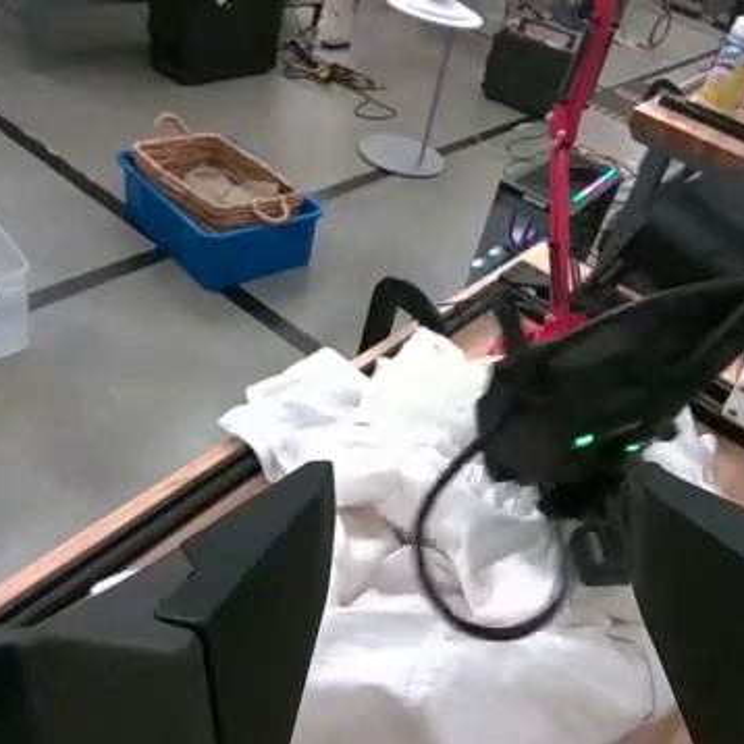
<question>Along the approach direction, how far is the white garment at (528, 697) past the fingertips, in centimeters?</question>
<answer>19.8</answer>
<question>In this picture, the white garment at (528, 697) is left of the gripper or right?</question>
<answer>right</answer>
